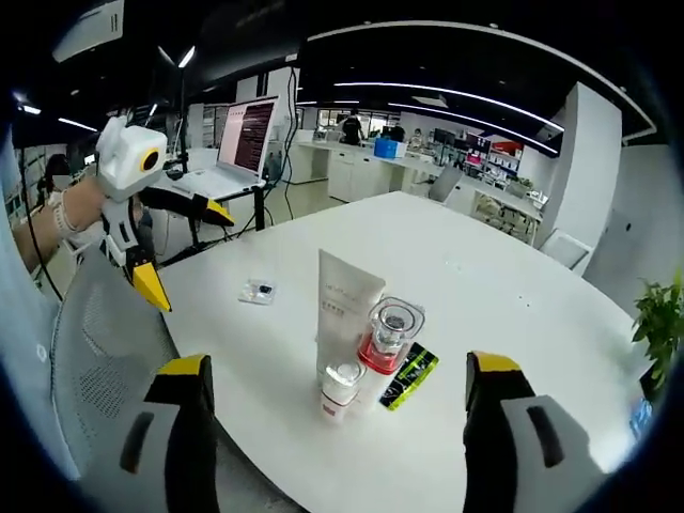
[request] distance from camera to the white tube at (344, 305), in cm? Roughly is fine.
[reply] 18
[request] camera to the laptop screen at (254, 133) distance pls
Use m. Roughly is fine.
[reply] 0.52
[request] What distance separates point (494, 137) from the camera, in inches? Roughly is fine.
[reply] 160
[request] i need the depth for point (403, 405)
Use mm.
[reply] 235
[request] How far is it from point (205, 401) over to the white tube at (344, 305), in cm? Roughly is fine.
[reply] 13
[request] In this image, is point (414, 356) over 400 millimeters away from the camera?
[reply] no
